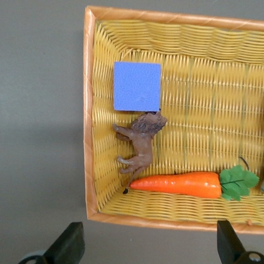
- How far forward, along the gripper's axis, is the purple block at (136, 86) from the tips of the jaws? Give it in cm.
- Approx. 14 centimeters.
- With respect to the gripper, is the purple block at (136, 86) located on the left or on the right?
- Left.
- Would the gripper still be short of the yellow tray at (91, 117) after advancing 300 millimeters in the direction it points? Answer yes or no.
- No.
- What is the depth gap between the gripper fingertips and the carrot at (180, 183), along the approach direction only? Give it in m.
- Approx. 0.19 meters.
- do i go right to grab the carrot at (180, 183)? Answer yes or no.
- Yes.
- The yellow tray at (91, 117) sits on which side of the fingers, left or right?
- Left.
